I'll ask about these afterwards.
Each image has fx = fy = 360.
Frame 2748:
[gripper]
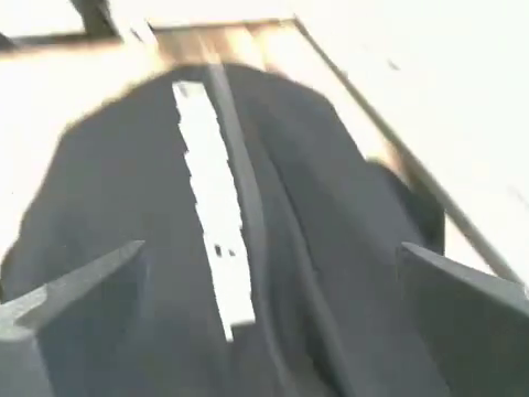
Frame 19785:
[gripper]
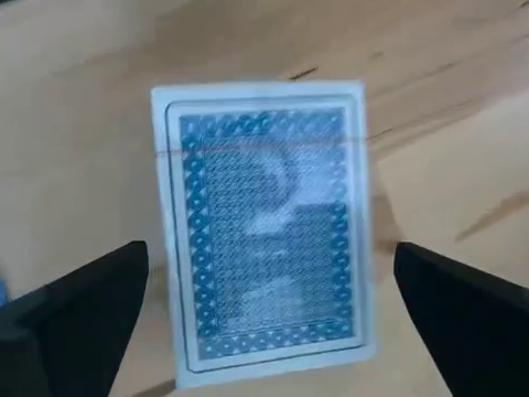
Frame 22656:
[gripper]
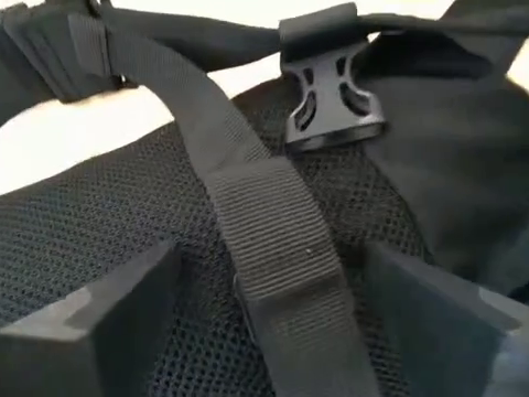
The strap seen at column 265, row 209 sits 9.7 cm from the camera.
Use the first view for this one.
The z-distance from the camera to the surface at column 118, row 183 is 31.3 cm.
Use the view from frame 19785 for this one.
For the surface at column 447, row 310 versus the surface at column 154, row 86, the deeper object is the surface at column 154, row 86.
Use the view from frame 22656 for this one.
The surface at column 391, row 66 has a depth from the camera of 13.7 cm.
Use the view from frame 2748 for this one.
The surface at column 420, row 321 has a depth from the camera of 9.4 cm.
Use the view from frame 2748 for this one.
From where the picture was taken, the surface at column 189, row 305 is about 26.1 cm away.
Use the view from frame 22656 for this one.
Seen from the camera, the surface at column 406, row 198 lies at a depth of 11.9 cm.
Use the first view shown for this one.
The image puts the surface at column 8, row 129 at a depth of 45.9 cm.
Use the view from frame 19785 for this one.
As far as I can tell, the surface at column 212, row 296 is 10.2 cm from the camera.
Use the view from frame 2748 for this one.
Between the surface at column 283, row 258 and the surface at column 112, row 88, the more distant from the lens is the surface at column 112, row 88.
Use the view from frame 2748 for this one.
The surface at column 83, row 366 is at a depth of 6.8 cm.
